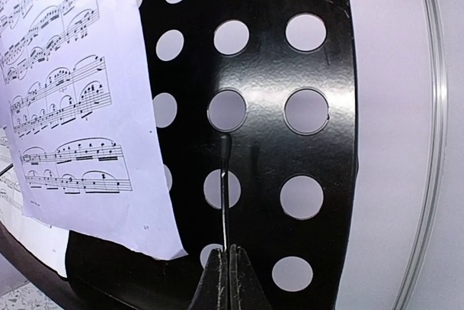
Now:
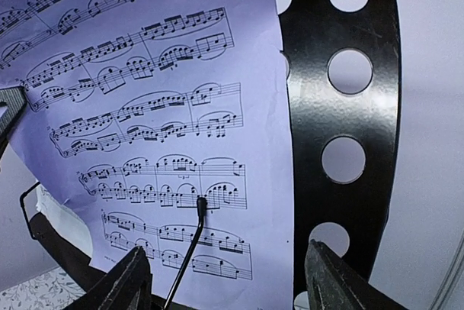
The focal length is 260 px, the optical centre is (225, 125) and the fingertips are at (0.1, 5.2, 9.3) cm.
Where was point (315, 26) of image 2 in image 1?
out of view
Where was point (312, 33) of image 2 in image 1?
[269, 3]
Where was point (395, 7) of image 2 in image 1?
out of view
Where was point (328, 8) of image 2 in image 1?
out of view
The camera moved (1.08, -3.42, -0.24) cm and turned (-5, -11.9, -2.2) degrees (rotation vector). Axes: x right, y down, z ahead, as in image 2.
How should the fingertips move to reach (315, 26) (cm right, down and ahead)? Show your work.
Same point in image 1: out of view, so can't triangulate
Depth ≈ 13.1 cm
Right of the camera ≈ 5.0 cm
Down from the camera ≈ -5.5 cm
Offset = (right, down, depth) − fingertips = (5.0, -5.5, 13.1) − (0.1, 5.2, 9.3) = (4.9, -10.7, 3.8) cm
If I closed now, would that point be between the fingertips? no
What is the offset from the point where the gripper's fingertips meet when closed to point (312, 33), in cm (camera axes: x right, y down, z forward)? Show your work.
Same point in image 1: (269, 3)
Lens distortion: too large to triangulate
Depth ≈ 13.2 cm
Right of the camera ≈ 4.8 cm
Down from the camera ≈ -5.0 cm
Offset = (right, down, depth) − fingertips = (4.8, -5.0, 13.2) − (0.1, 5.2, 9.3) = (4.7, -10.2, 3.9) cm
If I closed now, would that point be between the fingertips? no
